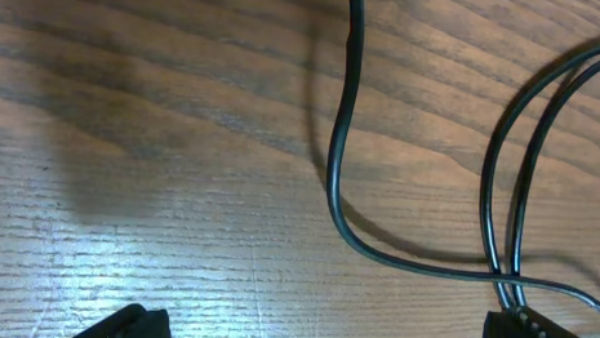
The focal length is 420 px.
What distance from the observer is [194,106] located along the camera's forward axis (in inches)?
5.83

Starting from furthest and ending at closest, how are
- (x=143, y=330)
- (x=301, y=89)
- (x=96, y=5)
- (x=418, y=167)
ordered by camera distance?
(x=418, y=167), (x=301, y=89), (x=96, y=5), (x=143, y=330)

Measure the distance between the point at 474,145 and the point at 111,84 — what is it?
149 millimetres

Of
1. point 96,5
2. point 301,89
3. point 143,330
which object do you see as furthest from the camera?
point 301,89

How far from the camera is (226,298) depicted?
16.4 centimetres

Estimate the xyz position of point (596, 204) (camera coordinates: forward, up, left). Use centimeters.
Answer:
(22.0, -2.0, -16.5)

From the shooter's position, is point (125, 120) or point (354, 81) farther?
point (354, 81)

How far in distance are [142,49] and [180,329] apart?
102 millimetres

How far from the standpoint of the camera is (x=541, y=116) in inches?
7.72

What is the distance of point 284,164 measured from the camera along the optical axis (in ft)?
0.530

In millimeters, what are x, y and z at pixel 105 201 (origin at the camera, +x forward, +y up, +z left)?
(145, -11, 65)

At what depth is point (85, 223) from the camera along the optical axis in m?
0.145

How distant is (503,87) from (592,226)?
106 millimetres

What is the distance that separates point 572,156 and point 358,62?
0.432 ft

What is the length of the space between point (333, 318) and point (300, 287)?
0.023m

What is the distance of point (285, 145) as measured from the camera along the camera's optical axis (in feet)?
0.526

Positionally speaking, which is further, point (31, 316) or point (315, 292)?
point (315, 292)

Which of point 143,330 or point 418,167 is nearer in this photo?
point 143,330

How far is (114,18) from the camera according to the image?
0.137m

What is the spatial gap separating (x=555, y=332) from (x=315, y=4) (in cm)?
12.8

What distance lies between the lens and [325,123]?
16.4cm

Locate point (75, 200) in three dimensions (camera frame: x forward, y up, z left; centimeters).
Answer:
(14.3, -1.1, 7.4)

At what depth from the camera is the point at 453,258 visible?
0.640 feet
